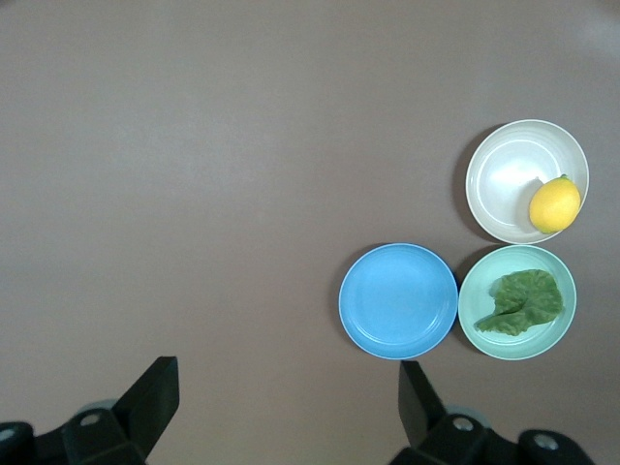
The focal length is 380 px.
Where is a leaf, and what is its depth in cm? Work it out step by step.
Position in the image: (528, 297)
Edge pixels: (504, 276), (526, 329)
Span in pixels = √((526 - 504)² + (329 - 276)²) = 57 px
Physical span ≈ 9.6 cm
Depth = focal length · physical span / span in pixels = 380 · 9.6 / 57 = 64.0 cm
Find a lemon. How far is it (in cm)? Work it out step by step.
Position in the image: (554, 205)
Edge pixels: (539, 189), (571, 222)
Span in pixels = √((571 - 539)² + (222 - 189)²) = 46 px
Physical span ≈ 6.8 cm
Depth = focal length · physical span / span in pixels = 380 · 6.8 / 46 = 56.2 cm
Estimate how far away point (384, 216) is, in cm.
62.4
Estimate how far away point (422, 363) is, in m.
0.652
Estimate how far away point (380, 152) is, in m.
0.612
